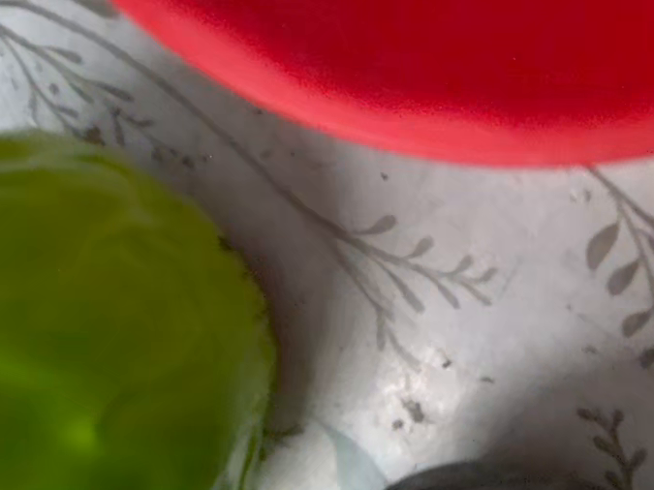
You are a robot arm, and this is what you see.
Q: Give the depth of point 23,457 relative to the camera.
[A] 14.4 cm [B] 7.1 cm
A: [B]
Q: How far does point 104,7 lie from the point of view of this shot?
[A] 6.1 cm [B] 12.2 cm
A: [B]
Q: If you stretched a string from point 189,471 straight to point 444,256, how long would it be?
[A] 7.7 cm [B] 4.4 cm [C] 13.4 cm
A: [B]
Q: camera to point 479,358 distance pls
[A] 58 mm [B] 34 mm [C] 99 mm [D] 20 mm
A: [C]
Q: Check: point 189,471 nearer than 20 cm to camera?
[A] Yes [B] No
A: [A]
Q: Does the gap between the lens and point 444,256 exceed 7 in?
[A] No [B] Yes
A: [A]
